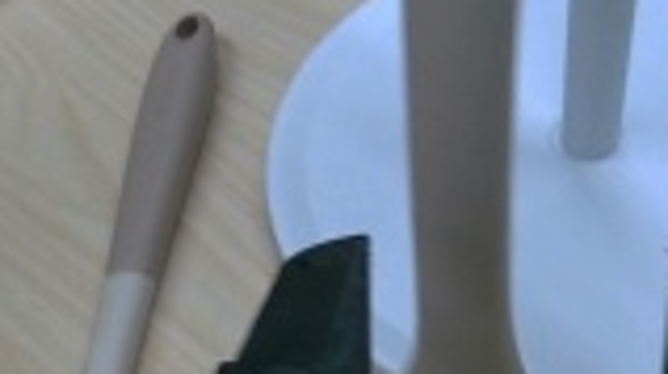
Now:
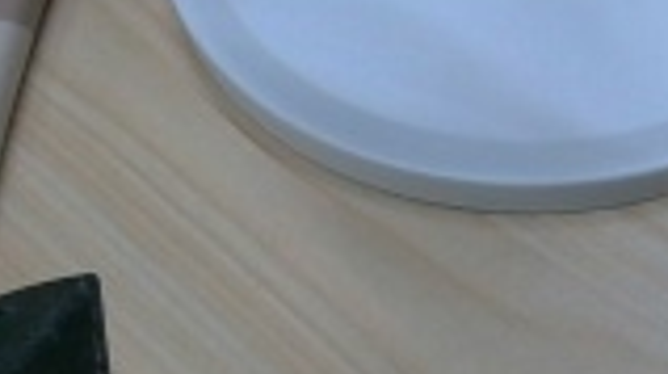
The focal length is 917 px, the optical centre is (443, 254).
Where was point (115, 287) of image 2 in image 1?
out of view
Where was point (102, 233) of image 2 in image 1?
out of view
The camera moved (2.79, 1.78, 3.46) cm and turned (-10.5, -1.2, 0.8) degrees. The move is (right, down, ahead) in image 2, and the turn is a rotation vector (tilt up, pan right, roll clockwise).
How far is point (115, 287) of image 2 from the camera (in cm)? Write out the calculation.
Match in image 1: out of view, so can't triangulate
Depth ≈ 21.5 cm
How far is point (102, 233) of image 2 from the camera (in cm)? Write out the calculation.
Match in image 1: out of view, so can't triangulate
Depth ≈ 22.2 cm
